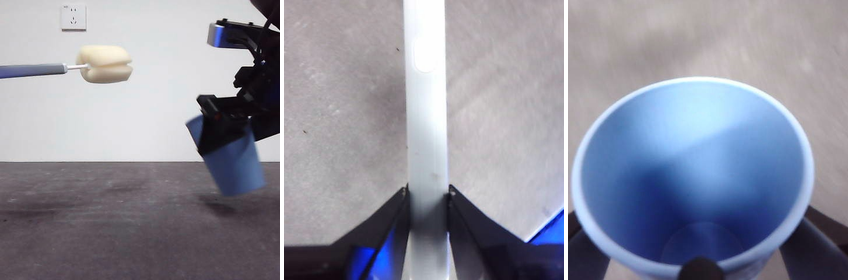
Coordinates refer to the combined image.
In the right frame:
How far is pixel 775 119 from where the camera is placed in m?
0.095

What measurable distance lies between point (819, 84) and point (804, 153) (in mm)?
247

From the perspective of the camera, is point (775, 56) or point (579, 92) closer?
point (579, 92)

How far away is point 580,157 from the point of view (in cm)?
8.0

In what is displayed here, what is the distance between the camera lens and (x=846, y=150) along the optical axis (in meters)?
0.263

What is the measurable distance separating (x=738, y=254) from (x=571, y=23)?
283 millimetres

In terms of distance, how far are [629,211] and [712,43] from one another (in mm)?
244

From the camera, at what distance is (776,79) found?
29.3cm

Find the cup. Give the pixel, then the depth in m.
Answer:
(692,175), 0.135 m

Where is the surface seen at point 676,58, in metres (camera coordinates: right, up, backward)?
(-0.034, 0.087, -0.283)

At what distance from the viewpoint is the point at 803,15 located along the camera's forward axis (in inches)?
14.21

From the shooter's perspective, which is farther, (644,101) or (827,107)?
(827,107)

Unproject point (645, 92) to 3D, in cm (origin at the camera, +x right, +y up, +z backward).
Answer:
(-2.3, 1.8, -9.9)

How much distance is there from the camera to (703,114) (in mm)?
111

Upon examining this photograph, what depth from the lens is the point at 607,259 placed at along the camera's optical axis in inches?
4.12

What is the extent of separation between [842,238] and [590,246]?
0.086 meters

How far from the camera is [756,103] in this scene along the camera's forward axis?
0.325ft

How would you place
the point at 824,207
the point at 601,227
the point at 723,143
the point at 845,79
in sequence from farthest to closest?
the point at 845,79
the point at 824,207
the point at 723,143
the point at 601,227
